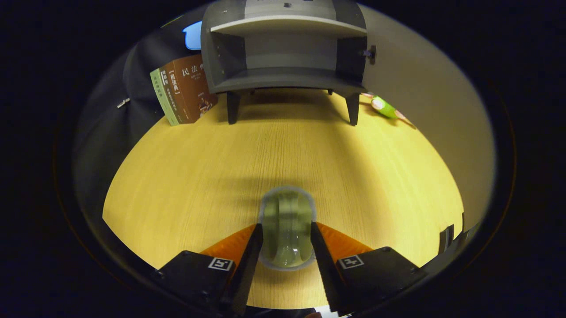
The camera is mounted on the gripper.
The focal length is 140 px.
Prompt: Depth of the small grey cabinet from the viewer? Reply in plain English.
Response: The distance from the camera to the small grey cabinet comes out to 42.4 cm.

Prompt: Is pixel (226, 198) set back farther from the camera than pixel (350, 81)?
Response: no

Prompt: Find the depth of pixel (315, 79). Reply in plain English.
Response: The distance between the lens and pixel (315, 79) is 28.4 cm.

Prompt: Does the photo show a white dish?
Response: no

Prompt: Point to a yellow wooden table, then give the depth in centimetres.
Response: (185, 176), 24.4 cm

